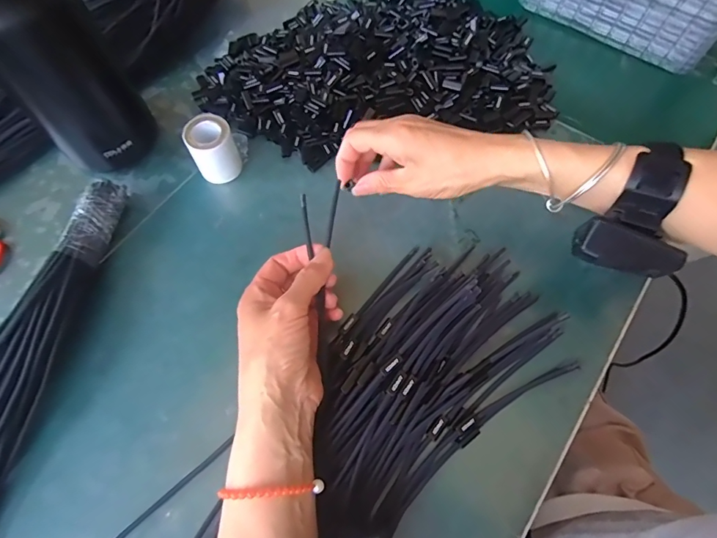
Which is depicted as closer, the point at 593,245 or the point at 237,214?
the point at 593,245

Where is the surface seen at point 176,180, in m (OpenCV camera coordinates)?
(-0.181, -0.088, 0.427)

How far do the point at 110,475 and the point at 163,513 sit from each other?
0.050 meters

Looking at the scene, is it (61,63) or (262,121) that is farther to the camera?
(262,121)

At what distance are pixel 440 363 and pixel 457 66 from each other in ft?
1.008

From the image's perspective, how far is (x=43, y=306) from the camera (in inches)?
13.64

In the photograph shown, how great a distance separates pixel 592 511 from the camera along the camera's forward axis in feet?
1.221

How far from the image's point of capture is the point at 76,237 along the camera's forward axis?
0.367 meters

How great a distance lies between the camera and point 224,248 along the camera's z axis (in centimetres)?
40.2

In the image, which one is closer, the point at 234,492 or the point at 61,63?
the point at 234,492

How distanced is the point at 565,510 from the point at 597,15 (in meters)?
0.517

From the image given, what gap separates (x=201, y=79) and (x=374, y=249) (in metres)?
0.288

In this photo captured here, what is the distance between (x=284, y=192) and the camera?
426 millimetres

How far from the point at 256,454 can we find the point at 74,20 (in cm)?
36.6

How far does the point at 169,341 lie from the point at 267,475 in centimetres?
16.6

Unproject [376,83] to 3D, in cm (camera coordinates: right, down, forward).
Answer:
(1.8, -19.0, 43.9)

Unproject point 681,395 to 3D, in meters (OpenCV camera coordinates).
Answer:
(0.784, 0.307, 1.043)

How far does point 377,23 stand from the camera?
18.74 inches

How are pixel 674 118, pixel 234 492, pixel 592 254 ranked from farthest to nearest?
pixel 674 118 → pixel 592 254 → pixel 234 492

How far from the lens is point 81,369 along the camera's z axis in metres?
0.344

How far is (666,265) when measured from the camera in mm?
312

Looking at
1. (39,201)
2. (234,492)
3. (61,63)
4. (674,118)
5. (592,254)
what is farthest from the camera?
(674,118)

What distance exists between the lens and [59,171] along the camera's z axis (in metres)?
0.438
